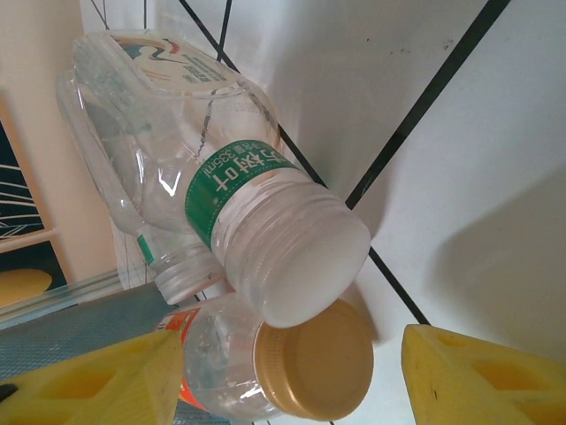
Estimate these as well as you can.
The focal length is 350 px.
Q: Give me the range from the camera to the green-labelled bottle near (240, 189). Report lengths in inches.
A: 3.9in
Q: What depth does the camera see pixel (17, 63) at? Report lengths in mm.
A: 431mm
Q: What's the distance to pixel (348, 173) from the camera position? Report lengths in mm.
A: 119mm
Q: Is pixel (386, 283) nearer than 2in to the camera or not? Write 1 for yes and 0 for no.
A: 0
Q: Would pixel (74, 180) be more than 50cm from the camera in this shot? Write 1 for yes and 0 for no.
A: 1
